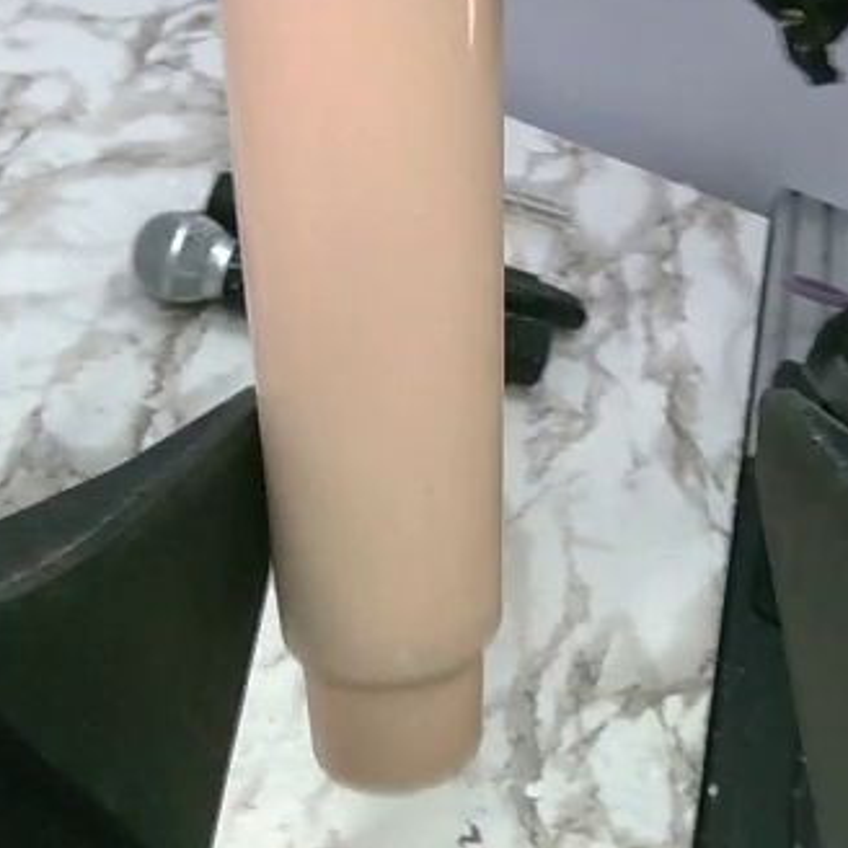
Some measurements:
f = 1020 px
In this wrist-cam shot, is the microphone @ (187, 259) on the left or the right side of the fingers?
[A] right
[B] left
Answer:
B
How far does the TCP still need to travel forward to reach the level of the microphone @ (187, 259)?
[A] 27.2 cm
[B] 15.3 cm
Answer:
A
